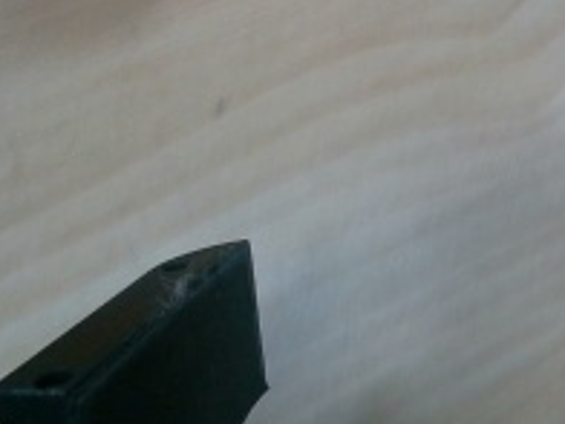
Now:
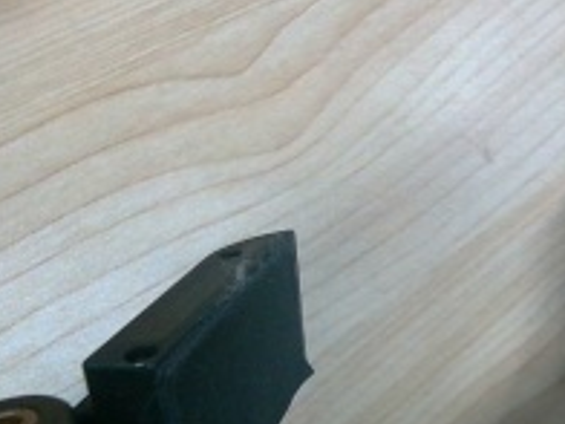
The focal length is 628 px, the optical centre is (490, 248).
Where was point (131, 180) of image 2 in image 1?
[381, 133]
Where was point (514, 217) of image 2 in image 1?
out of view
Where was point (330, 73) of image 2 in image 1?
out of view
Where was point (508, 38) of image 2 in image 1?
out of view
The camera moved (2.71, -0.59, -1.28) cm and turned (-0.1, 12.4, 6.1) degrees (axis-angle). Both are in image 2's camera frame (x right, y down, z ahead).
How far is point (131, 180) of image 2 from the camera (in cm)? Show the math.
In image 1: (381, 133)
Lens distortion: small
With the camera's turn undone = (381, 133) rotated by (0.1, -12.4, -6.1) degrees = (220, 145)
Parallax in x = 220 - 131 = 89 px
Pixels from centre = 220 - 490 = -270 px
Depth = (focal length * move right - pixels from centre * move ahead) / parallax = (628 * 2.71 - (-270) * (-1.28)) / 89 = (1701.88 - 345.6) / 89 = 1356.28 / 89 = 15.2 cm
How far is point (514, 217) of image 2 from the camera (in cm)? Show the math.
In image 1: out of view, so can't triangulate
Estimated depth: about 15.5 cm
